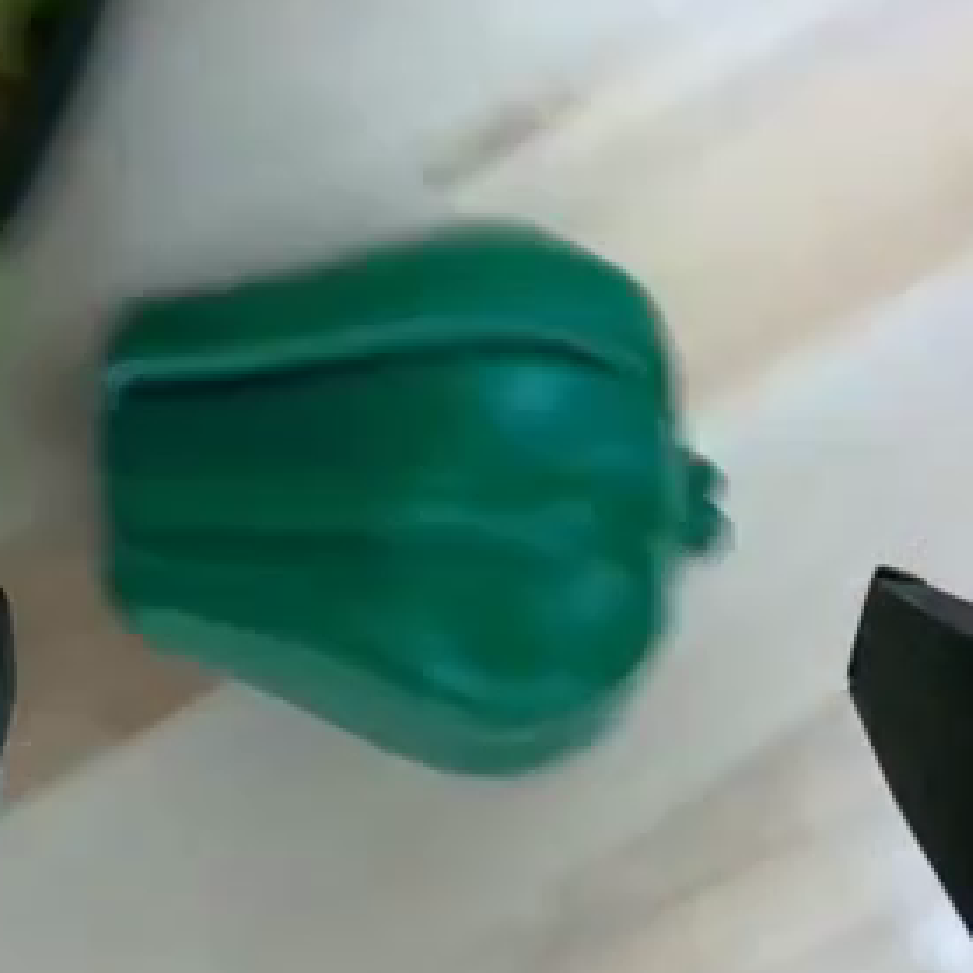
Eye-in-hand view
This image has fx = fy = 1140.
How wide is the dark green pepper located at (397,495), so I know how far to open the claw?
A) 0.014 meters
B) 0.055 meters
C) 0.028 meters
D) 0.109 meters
B) 0.055 meters
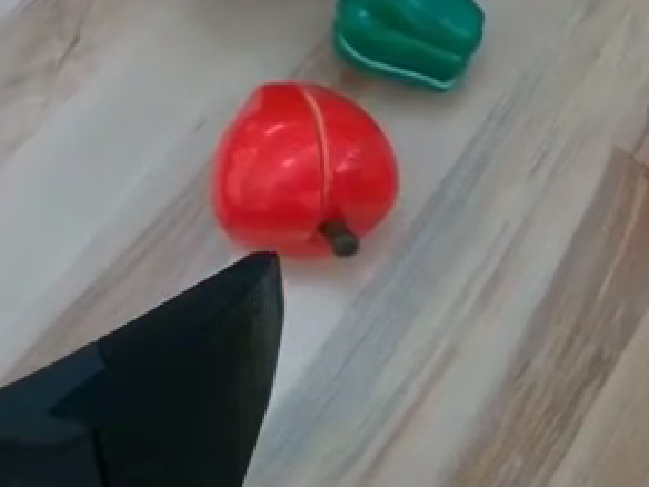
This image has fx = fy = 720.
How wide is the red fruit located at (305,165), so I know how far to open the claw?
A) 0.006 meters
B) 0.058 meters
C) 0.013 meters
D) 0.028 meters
B) 0.058 meters
